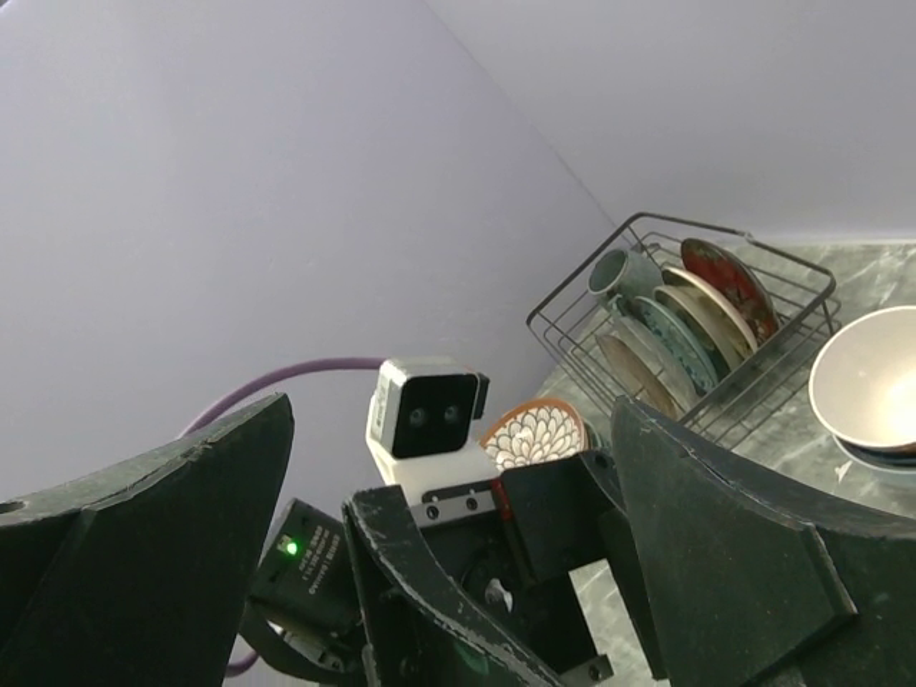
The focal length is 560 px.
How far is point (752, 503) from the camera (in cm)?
7.9
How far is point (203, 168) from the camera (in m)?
0.753
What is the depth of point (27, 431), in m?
0.703
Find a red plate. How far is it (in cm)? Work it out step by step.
Location: (704, 258)
Edge pixels: (722, 292), (747, 267)
Size in the image = sqrt((747 - 722)**2 + (292 - 267)**2) = 35 px
True size ~ 3.8 cm
Distance = focal length * true size / size in the image = 560 * 3.8 / 35 = 60.8 cm
